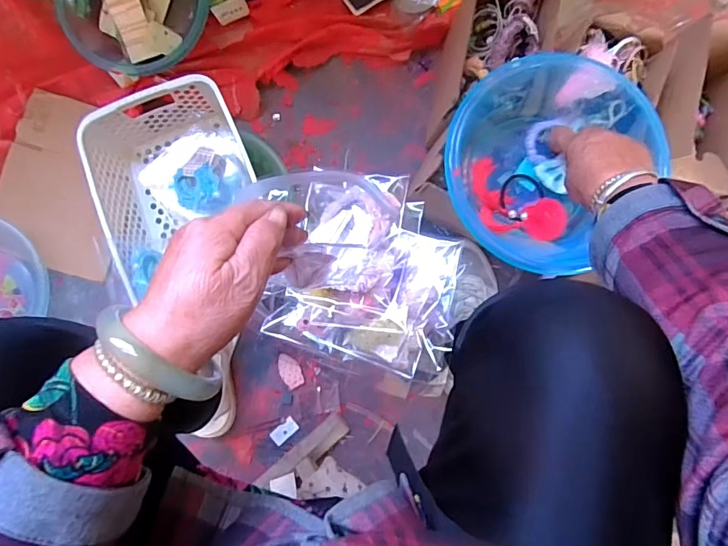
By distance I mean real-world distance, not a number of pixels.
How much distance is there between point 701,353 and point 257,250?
0.28 m

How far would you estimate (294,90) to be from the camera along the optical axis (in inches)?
28.19

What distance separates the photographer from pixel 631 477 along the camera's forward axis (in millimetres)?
287

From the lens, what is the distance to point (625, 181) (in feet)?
1.40

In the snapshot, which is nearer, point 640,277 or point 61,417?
point 61,417

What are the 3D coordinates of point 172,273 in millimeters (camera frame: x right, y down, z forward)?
(-100, 0, 235)

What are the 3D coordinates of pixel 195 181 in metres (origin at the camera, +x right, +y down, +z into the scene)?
(-0.229, -0.126, 0.602)

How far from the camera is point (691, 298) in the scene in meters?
0.32

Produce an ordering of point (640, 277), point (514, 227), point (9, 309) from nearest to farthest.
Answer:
point (640, 277), point (514, 227), point (9, 309)

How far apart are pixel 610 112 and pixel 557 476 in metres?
0.47

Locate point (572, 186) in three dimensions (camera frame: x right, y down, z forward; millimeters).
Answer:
(211, -90, 474)

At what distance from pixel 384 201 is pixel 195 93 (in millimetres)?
302

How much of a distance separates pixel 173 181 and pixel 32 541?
1.615ft

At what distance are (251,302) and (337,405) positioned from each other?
516 millimetres

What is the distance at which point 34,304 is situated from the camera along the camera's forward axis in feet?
2.24

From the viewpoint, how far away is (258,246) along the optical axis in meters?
0.25

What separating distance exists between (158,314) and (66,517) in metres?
0.10

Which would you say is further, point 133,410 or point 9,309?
point 9,309

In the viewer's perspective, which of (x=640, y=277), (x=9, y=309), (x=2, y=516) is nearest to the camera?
(x=2, y=516)

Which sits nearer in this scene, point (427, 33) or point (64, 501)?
point (64, 501)

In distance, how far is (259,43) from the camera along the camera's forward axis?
70.1 cm

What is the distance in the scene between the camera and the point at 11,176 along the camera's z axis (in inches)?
26.69

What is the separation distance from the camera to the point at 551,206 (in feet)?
1.69
